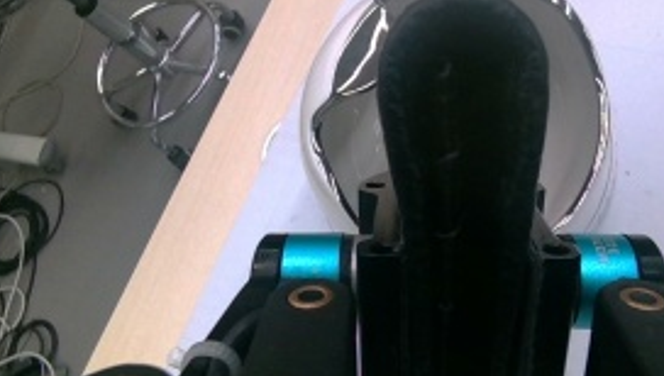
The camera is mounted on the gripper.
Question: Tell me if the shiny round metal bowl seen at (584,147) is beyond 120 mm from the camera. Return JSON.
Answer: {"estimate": true}

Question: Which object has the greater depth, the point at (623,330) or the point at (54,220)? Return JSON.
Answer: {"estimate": "point at (54,220)"}

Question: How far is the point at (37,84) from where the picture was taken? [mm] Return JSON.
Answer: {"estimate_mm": 1615}

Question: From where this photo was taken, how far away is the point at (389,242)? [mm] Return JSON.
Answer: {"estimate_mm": 86}

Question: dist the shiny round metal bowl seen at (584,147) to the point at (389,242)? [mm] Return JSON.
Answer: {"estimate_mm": 158}

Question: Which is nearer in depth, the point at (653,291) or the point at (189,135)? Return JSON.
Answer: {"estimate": "point at (653,291)"}

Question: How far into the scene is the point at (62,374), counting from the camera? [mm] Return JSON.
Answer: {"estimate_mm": 1231}

